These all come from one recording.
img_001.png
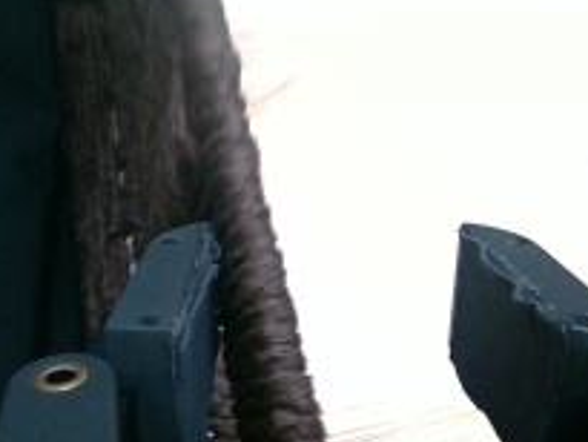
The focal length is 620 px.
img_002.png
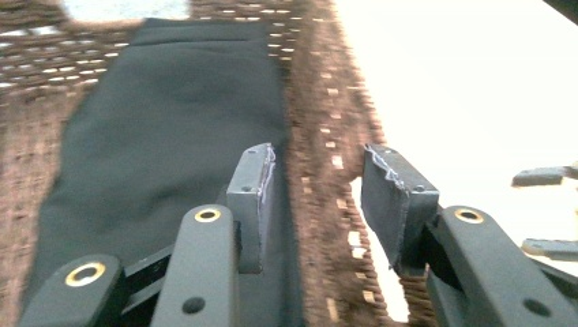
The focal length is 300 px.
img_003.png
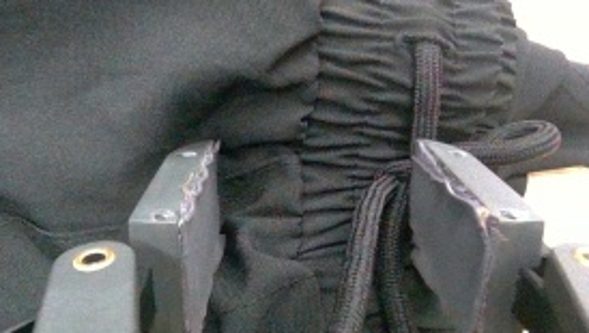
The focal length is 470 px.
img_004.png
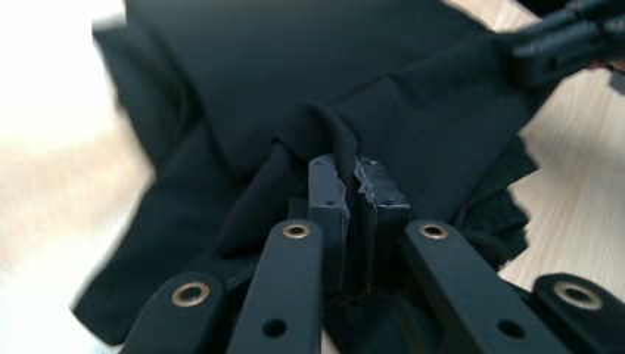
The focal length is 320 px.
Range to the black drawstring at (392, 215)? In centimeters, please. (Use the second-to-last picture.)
10 centimetres
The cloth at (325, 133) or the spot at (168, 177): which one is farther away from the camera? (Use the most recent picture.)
the spot at (168, 177)
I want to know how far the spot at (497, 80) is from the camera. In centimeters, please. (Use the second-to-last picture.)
11 centimetres
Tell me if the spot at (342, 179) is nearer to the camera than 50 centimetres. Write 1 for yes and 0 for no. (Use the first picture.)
1
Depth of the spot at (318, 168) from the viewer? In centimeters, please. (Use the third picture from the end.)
25 centimetres
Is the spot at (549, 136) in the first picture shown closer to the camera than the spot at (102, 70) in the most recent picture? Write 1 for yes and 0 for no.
0
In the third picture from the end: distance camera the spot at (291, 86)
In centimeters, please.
29 centimetres
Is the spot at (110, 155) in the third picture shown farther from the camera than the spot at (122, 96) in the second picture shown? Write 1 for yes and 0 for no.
0
